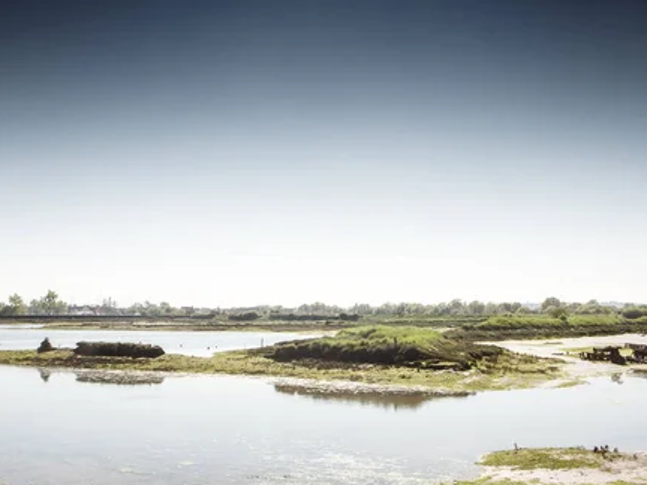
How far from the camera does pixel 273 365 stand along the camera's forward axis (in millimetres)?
51722

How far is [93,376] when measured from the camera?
47.3m

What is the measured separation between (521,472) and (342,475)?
577cm

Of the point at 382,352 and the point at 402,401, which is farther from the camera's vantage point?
the point at 382,352

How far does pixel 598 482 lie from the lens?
18.0 metres

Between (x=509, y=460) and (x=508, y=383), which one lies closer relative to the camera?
(x=509, y=460)

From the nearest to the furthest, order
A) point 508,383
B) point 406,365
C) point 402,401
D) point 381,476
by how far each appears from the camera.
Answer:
point 381,476 → point 402,401 → point 508,383 → point 406,365

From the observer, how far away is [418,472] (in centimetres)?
1960

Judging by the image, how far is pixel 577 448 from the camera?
22.4 metres

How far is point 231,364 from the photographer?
173ft

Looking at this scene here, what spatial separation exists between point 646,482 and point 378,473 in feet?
25.6

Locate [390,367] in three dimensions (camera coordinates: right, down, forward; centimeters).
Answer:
(549, 1055, 4949)

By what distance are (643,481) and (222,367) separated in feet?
124

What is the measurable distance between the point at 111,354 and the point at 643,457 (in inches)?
1956

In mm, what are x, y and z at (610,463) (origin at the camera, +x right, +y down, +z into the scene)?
(9477, 7385, 20211)

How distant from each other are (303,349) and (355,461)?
119ft

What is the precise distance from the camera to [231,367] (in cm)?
5096

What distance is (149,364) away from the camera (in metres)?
53.5

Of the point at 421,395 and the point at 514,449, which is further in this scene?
the point at 421,395

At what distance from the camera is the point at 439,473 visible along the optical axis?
19.4 meters

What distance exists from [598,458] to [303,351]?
124 ft

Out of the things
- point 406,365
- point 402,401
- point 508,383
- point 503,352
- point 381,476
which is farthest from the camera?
point 503,352

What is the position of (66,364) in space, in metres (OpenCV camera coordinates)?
(-24.32, 11.66, 53.73)
